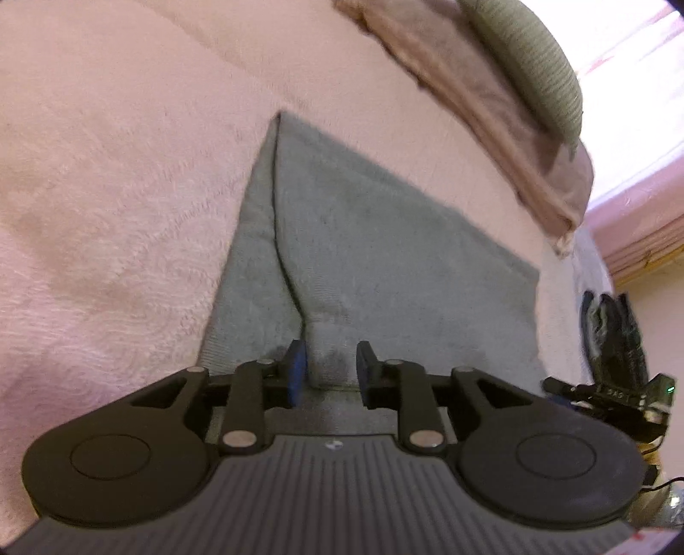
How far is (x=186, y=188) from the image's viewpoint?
178 mm

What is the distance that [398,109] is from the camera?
0.389m

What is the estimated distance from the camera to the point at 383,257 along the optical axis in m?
0.240

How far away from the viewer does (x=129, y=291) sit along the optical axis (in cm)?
13.8

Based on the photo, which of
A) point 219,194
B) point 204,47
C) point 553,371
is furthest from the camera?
point 553,371

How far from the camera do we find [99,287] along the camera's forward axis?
12.8 cm

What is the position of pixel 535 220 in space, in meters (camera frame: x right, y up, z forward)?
(0.416, 0.128, 0.571)

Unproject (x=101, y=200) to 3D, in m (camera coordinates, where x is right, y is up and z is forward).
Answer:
(-0.134, 0.046, 0.142)

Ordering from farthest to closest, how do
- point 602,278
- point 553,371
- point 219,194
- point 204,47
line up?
point 602,278 > point 553,371 > point 204,47 > point 219,194

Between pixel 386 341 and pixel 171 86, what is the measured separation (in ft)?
0.842

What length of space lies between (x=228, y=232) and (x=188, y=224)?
25 mm

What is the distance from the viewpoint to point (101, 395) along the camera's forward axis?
111mm

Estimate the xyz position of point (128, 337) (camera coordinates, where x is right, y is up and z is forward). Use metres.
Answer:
(-0.101, -0.027, 0.130)

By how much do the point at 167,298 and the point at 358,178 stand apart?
184 millimetres

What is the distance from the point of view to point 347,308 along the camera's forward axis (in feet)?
0.671

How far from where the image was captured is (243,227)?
19.3cm

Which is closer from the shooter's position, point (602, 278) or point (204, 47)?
point (204, 47)

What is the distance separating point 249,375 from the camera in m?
0.096

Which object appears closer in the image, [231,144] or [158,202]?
[158,202]

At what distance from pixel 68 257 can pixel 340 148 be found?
23.3 centimetres

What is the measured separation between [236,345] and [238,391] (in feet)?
0.270

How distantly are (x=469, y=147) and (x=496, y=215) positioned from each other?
140 mm

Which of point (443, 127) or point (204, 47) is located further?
point (443, 127)
